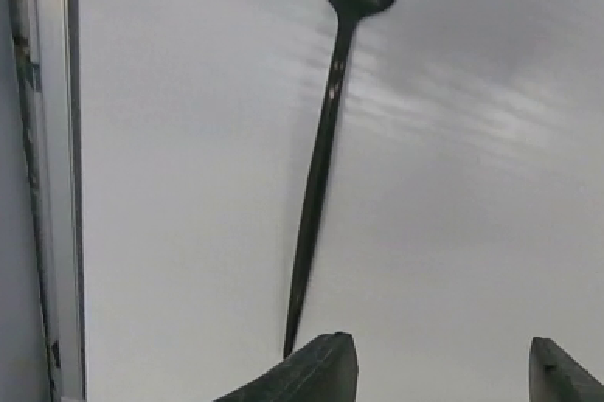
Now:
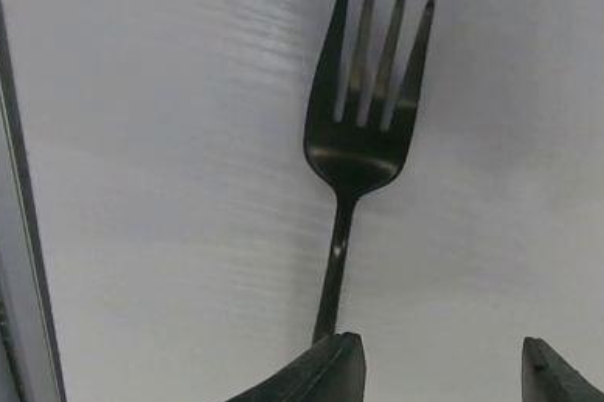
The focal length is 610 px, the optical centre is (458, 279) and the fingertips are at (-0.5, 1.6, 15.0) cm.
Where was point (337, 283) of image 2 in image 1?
[329, 137]
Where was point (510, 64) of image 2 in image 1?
out of view
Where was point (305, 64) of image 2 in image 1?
out of view
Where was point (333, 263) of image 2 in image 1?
[326, 109]
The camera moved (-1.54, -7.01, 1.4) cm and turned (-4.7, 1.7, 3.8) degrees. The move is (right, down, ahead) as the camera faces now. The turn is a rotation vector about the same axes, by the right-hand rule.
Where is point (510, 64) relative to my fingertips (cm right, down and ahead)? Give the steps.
Same point in image 1: out of view, so can't triangulate
Estimated depth ≈ 14.8 cm
Right of the camera = (x − centre x) × depth / focal length = (510 − 458) × 14.8 / 610 = 1.3 cm
Down from the camera = (y − centre y) × depth / focal length = (64 − 279) × 14.8 / 610 = -5.2 cm
Offset = (right, down, depth) − fingertips = (1.3, -5.2, 14.8) − (-0.5, 1.6, 15.0) = (1.8, -6.8, -0.2) cm
Between the fingers? no
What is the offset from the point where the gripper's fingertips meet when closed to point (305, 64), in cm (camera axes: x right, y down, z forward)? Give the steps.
Same point in image 1: out of view, so can't triangulate
Estimated depth ≈ 14.6 cm
Right of the camera = (x − centre x) × depth / focal length = (305 − 458) × 14.6 / 610 = -3.7 cm
Down from the camera = (y − centre y) × depth / focal length = (64 − 279) × 14.6 / 610 = -5.1 cm
Offset = (right, down, depth) − fingertips = (-3.7, -5.1, 14.6) − (-0.5, 1.6, 15.0) = (-3.2, -6.7, -0.4) cm
Between the fingers? no
